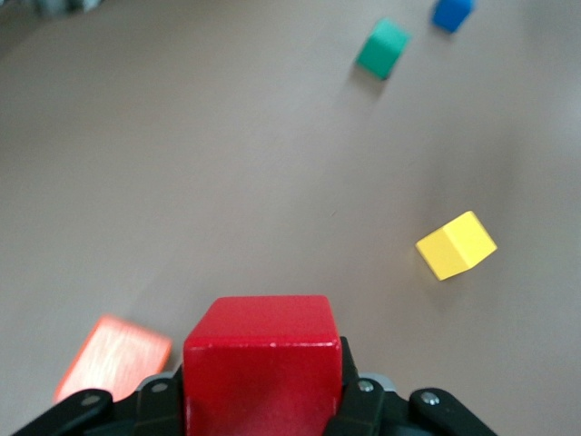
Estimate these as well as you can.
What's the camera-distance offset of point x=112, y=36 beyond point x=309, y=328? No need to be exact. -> around 27 cm
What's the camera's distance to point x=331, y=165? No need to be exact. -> around 41 cm
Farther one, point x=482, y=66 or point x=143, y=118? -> point x=482, y=66
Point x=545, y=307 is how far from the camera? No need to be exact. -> around 42 cm
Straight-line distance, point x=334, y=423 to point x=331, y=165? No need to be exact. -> around 34 cm
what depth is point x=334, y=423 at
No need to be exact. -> around 9 cm
